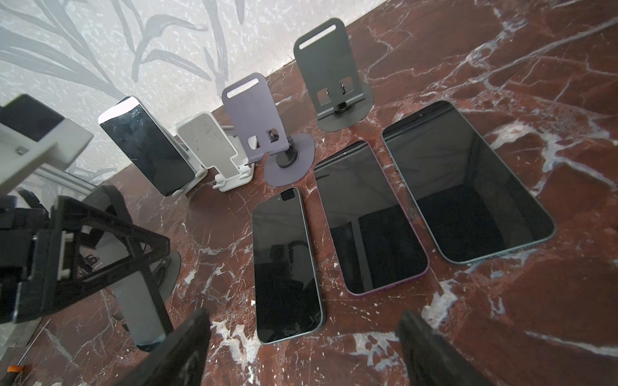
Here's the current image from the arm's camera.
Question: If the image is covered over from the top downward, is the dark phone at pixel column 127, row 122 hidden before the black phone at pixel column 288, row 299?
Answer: Yes.

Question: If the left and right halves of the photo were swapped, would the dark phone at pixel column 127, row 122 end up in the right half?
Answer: Yes.

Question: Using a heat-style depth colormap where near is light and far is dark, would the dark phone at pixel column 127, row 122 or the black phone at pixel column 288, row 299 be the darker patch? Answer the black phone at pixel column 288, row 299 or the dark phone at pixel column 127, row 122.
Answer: The dark phone.

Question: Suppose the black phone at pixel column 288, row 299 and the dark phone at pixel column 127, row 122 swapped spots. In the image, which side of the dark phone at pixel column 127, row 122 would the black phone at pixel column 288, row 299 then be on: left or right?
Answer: Left.

